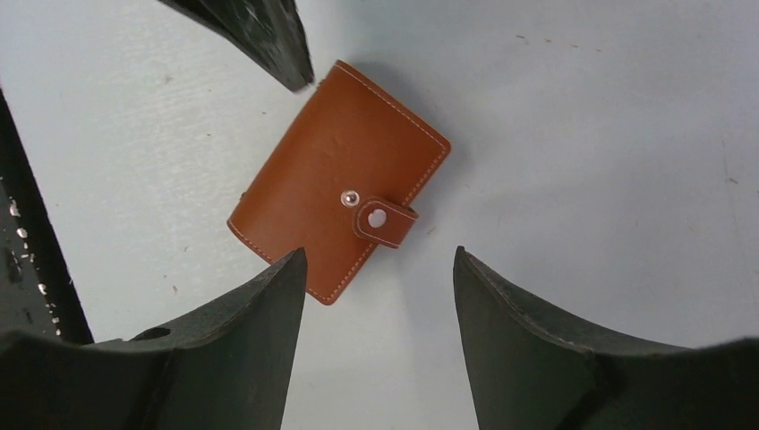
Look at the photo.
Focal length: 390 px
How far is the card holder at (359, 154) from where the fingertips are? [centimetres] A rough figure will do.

6 cm

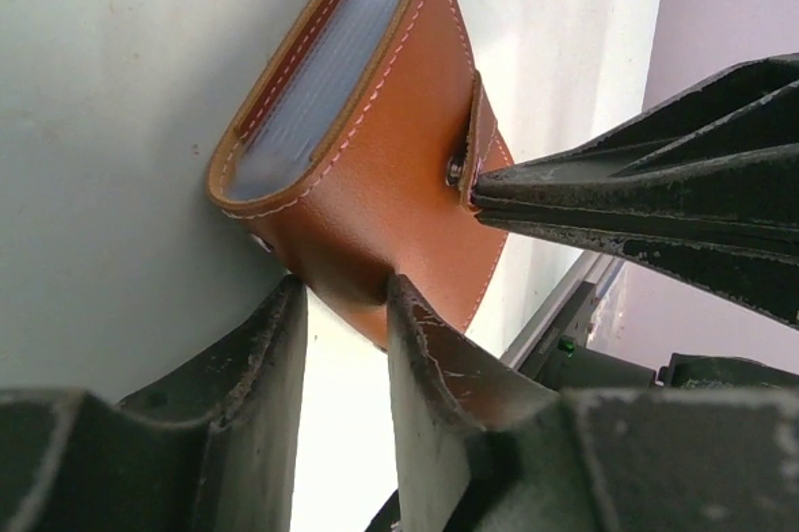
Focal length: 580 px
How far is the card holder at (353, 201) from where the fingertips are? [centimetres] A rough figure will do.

4 cm

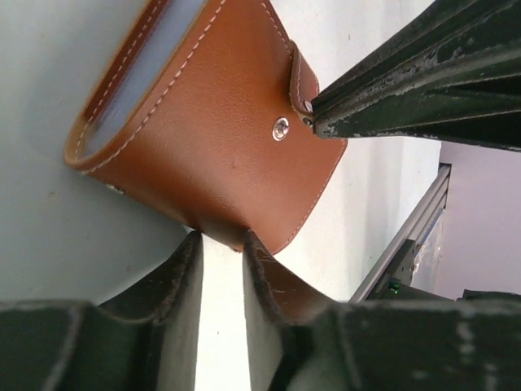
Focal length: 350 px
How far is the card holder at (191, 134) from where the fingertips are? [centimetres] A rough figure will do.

6 cm

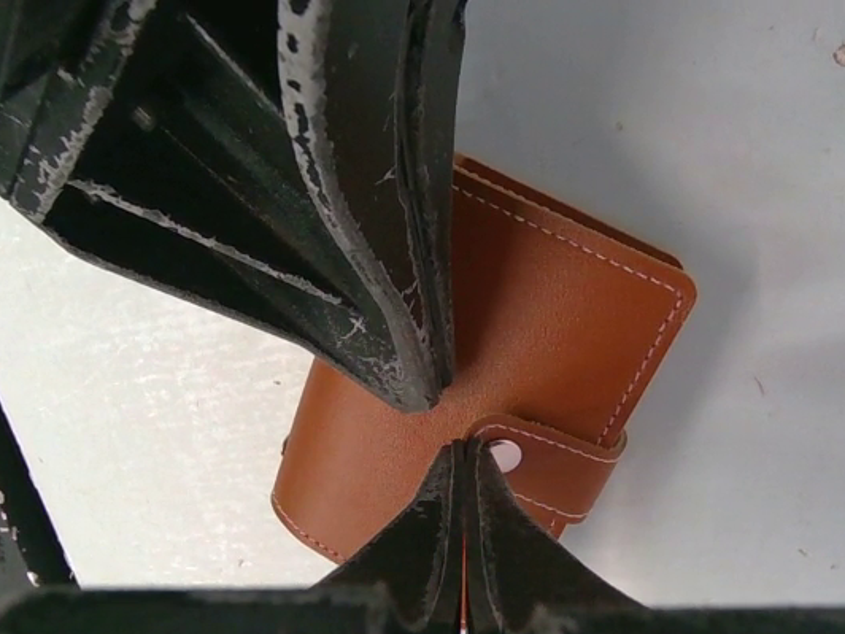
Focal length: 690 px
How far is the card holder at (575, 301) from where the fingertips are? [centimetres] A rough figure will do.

4 cm

